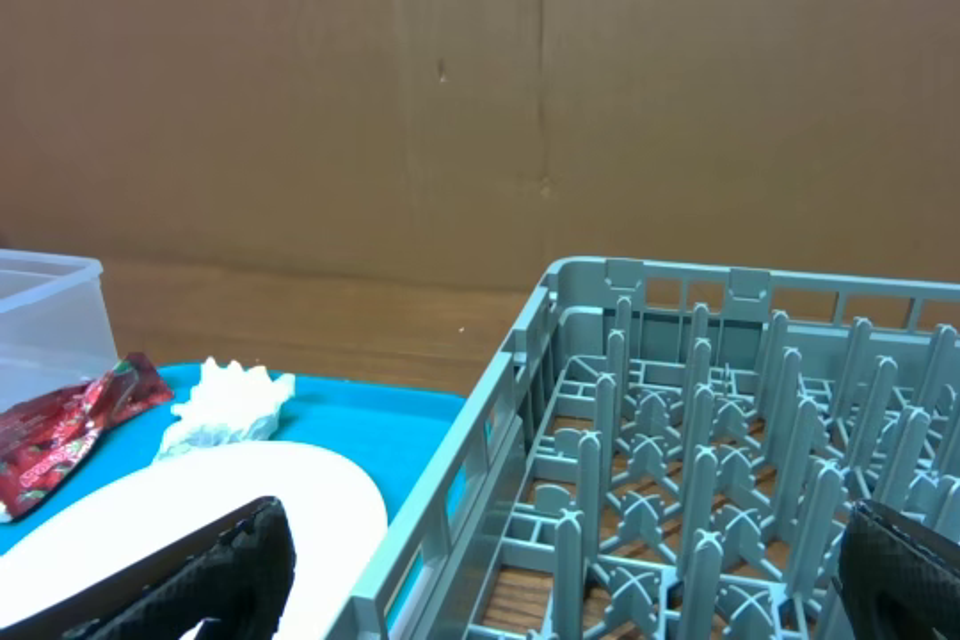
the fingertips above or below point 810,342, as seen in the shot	below
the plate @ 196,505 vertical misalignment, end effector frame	down 17 centimeters
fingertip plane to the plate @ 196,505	18 centimeters
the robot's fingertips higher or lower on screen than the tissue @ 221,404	lower
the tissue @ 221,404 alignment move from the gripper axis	left 24 centimeters, down 15 centimeters
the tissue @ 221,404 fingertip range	38 centimeters
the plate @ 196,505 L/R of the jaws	left
